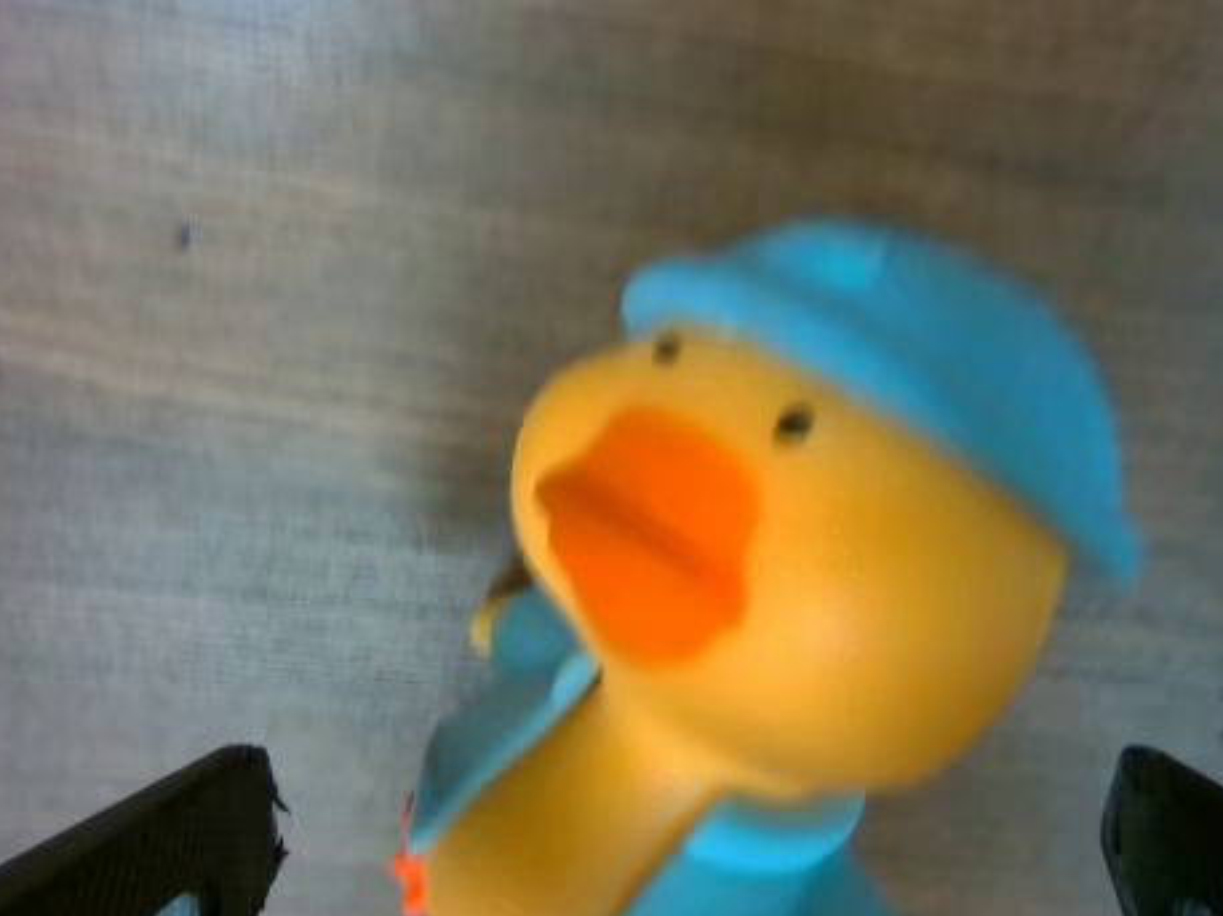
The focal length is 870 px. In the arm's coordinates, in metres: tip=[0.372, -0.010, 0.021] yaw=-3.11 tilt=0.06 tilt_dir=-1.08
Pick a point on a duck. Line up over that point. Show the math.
Duck: at (815, 468)
Going straight down, the gripper lands at: (686, 789)
Gap right in the picture ≈ 0.010 m
Gap up in the picture ≈ 0.044 m
Picture right, in the arm's axes = (cos(yaw), sin(yaw)) = (cos(-3.11), sin(-3.11)) = (-1.000, -0.032)
Picture up, in the arm's axes = (-sin(yaw), cos(yaw)) = (0.032, -1.000)
Move = gap right · picture right + gap up · picture up = 0.010 · (-1.000, -0.032) + 0.044 · (0.032, -1.000) = (-0.009, -0.044) m
New position = tip + move = (0.372, -0.010) + (-0.009, -0.044) = (0.363, -0.054) m
Distance to move = √((-0.009)² + (-0.044)²) = 0.045 m
Lined up before the move (within 0.02 m)? 0.045 ≥ 0.02, so no
